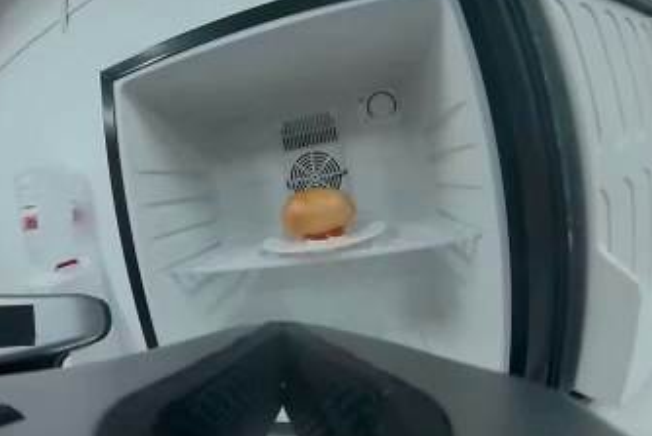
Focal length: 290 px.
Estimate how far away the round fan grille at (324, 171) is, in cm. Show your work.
True size ≈ 8.7 cm
Edges: (291, 171), (346, 171)
Size in pixels = 346 - 291 = 55 px
Distance = focal length * true size / size in pixels = 290 * 8.7 / 55 = 45.9 cm
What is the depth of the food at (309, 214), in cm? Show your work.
True size ≈ 8.9 cm
Edges: (282, 214), (354, 214)
Size in pixels = 354 - 282 = 72 px
Distance = focal length * true size / size in pixels = 290 * 8.9 / 72 = 35.8 cm
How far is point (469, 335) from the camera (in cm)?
30.2
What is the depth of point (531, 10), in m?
0.17
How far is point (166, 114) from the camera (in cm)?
39.5
